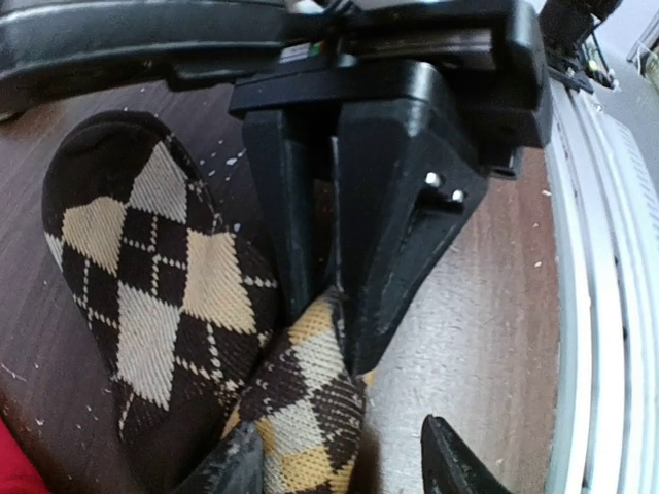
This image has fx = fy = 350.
Q1. What's the offset between my fingertips and the dark brown argyle sock at (177, 298), per axis of my own frame? No need to be exact. Spell it out.
A1. left by six centimetres, then up by two centimetres, then forward by three centimetres

